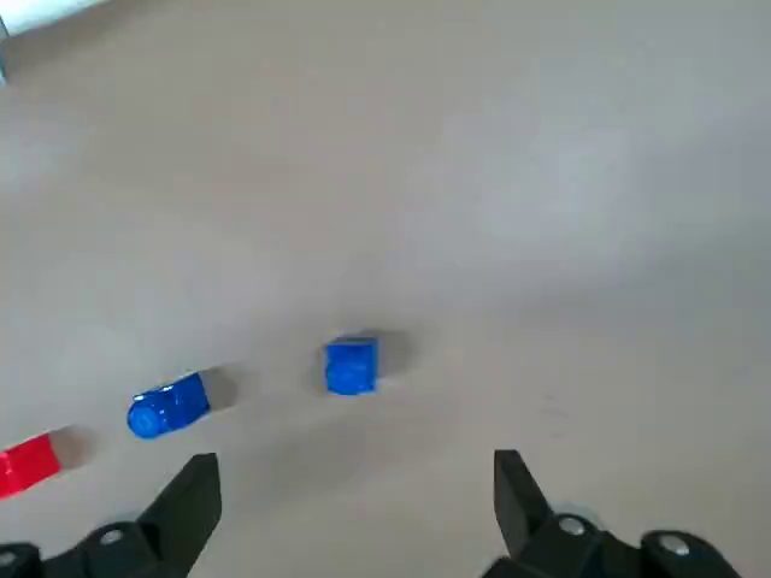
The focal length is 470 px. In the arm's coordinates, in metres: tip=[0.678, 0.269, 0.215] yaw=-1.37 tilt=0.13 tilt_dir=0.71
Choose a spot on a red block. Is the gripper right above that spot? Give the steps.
Red block: pixel (30, 463)
Going straight down, the gripper lands at: (393, 359)
Error right in the picture ≈ -0.281 m
Error up in the picture ≈ -0.077 m
Picture right, in the arm's axes = (cos(yaw), sin(yaw)) = (cos(-1.37), sin(-1.37)) = (0.199, -0.980)
Picture up, in the arm's axes = (-sin(yaw), cos(yaw)) = (0.980, 0.199)
Move = error right × picture right + error up × picture up = -0.281 × (0.199, -0.980) + (-0.077) × (0.980, 0.199) = (-0.131, 0.260) m
Goal = tip + move = (0.678, 0.269) + (-0.131, 0.260) = (0.547, 0.529) m
Length of the move = √((-0.131)² + 0.260²) = 0.291 m
Lined up (within 0.02 m)? 0.291 ≥ 0.02, so no
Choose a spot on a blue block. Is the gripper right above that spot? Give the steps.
Blue block: pixel (162, 410)
Going straight down, the gripper lands at: (393, 359)
Error right in the picture ≈ -0.154 m
Error up in the picture ≈ -0.026 m
Picture right, in the arm's axes = (cos(yaw), sin(yaw)) = (cos(-1.37), sin(-1.37)) = (0.199, -0.980)
Picture up, in the arm's axes = (-sin(yaw), cos(yaw)) = (0.980, 0.199)
Move = error right × picture right + error up × picture up = -0.154 × (0.199, -0.980) + (-0.026) × (0.980, 0.199) = (-0.056, 0.146) m
Goal = tip + move = (0.678, 0.269) + (-0.056, 0.146) = (0.622, 0.415) m
Length of the move = √((-0.056)² + 0.146²) = 0.156 m
Lined up (within 0.02 m)? 0.156 ≥ 0.02, so no
